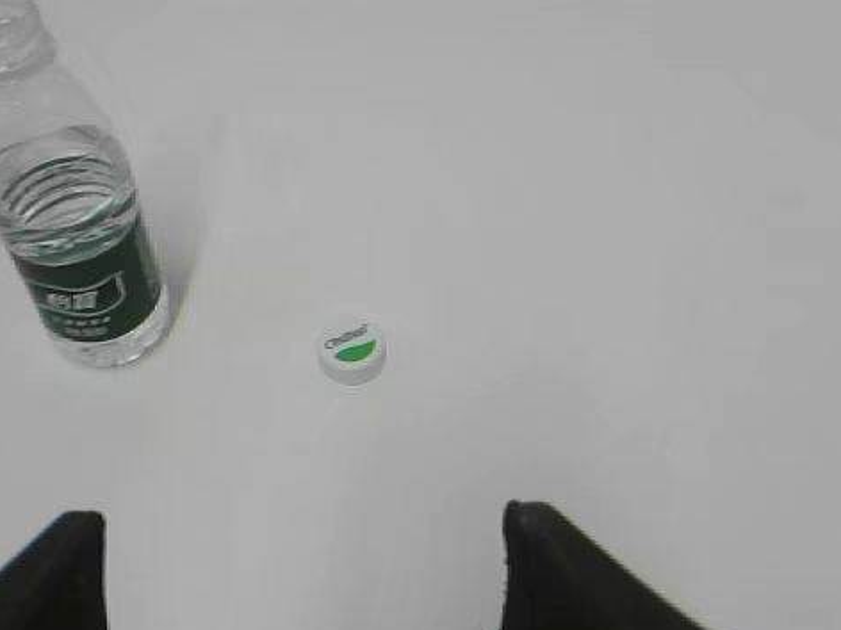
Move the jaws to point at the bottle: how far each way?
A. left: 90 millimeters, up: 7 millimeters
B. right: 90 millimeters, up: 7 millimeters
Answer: A
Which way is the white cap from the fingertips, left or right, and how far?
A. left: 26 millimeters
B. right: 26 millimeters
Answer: B
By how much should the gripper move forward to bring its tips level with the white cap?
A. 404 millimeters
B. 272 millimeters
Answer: B
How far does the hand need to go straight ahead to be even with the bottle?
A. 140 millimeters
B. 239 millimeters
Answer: B
